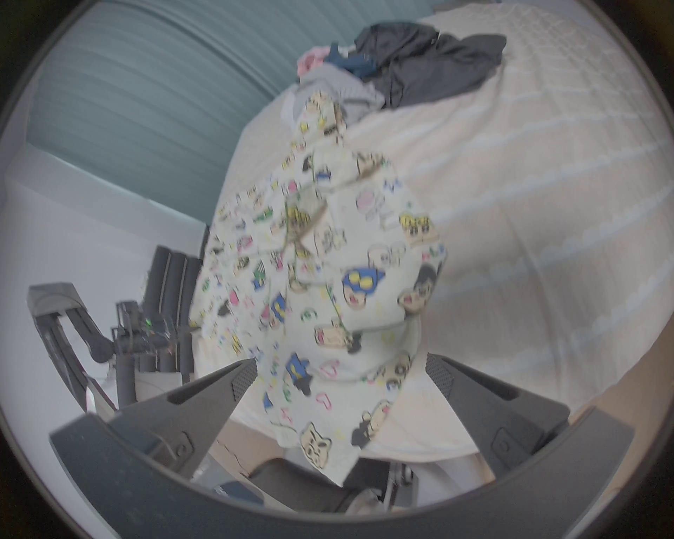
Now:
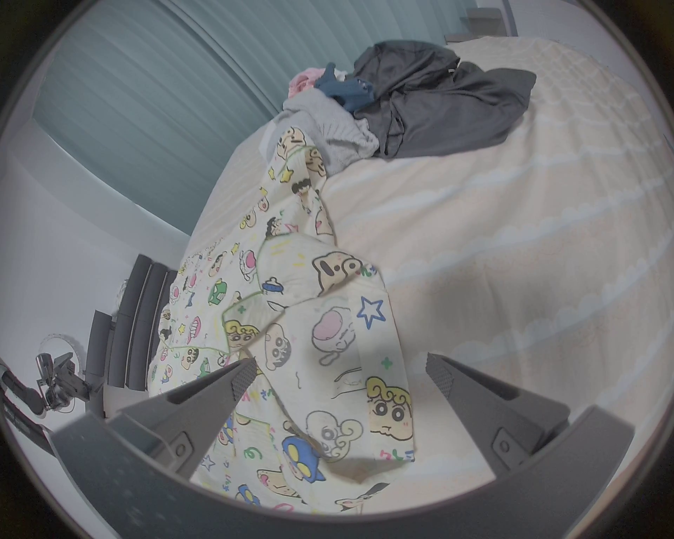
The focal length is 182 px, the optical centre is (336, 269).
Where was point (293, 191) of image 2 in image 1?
[325, 134]
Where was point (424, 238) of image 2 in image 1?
[424, 147]
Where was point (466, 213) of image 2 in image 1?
[450, 130]
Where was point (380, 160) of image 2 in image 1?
[387, 110]
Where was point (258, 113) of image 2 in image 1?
[260, 96]
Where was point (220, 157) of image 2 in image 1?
[226, 141]
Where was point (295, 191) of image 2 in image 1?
[326, 134]
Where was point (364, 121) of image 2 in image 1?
[371, 83]
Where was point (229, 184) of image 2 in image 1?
[249, 156]
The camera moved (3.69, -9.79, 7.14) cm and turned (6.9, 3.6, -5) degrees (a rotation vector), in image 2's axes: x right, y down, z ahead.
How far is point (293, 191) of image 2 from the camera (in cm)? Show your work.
Match in image 1: (325, 134)
Lens distortion: too large to triangulate
Estimated depth ≈ 24.6 cm
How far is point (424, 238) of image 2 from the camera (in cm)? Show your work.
Match in image 1: (424, 147)
Lens distortion: too large to triangulate
Estimated depth ≈ 15.2 cm
